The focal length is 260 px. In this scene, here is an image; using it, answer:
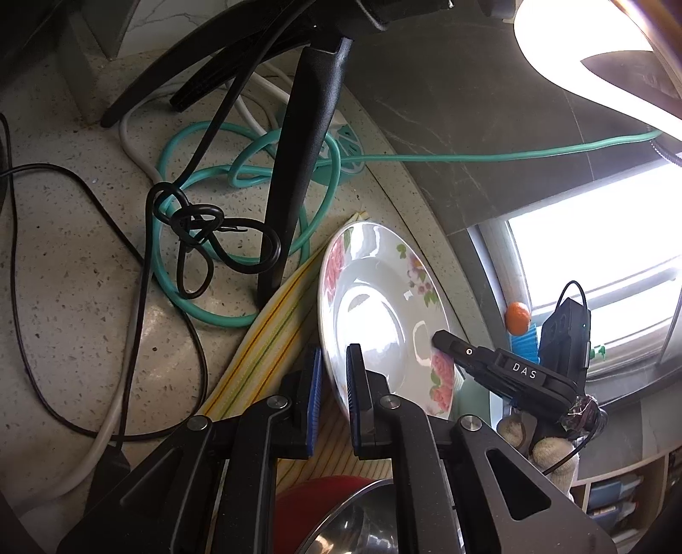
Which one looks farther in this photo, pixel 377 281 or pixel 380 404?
pixel 377 281

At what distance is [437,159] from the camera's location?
265mm

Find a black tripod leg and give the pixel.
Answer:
(294, 171)

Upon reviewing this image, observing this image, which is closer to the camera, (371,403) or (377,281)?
(371,403)

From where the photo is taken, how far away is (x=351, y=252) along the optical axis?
0.200m

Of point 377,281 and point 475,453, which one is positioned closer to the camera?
point 475,453

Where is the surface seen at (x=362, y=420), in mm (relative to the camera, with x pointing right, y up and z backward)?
(8, -41, -71)

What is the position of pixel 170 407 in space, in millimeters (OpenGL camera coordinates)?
(-97, -72, -118)

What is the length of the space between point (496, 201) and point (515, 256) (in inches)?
9.35

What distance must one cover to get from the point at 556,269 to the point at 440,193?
43.1 centimetres

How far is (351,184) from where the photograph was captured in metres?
0.322

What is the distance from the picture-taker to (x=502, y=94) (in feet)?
0.801

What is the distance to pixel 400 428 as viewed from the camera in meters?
0.063

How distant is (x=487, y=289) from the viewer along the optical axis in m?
0.474

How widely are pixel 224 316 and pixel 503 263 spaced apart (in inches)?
23.78

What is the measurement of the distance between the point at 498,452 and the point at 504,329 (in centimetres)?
58.7

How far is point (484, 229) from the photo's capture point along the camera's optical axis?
503 millimetres

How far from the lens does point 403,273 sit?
9.08 inches
